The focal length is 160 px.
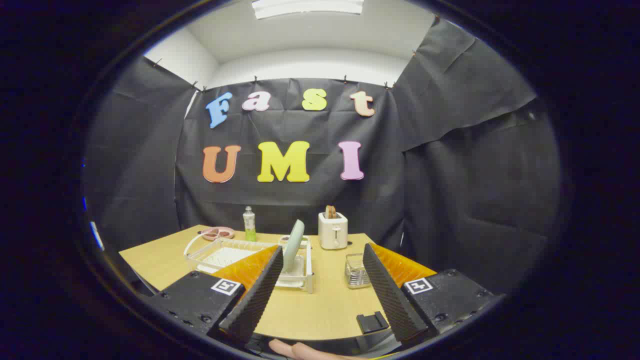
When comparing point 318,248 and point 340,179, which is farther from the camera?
point 340,179

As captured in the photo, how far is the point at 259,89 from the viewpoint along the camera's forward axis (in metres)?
1.056

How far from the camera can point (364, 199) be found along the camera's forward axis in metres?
1.085

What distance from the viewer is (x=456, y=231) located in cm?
53.0

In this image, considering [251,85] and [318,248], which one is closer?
[318,248]

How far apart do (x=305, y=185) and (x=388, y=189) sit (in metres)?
0.580

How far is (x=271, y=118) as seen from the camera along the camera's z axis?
1.067 metres

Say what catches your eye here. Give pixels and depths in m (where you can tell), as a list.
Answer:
- clear bottle (249,224)
- small wire basket (356,270)
- white dish rack (235,252): 0.526 m
- pink dish (218,233): 0.736 m
- white toaster (332,230): 0.686 m
- pale green plate (293,245)

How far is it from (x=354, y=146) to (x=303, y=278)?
39.19 inches

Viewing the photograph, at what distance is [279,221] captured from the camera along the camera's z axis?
1.011m

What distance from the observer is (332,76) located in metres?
1.152

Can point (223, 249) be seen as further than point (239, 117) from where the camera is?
No

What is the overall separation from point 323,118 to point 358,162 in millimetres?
464

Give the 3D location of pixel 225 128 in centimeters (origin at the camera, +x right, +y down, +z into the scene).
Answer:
(-76.3, -49.1, 99.9)

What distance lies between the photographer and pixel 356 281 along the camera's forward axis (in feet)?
1.166

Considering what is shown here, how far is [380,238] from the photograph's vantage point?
3.435ft

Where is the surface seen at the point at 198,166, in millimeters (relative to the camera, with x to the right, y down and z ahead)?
(-956, -148, 936)

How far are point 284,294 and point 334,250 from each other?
1.307 ft
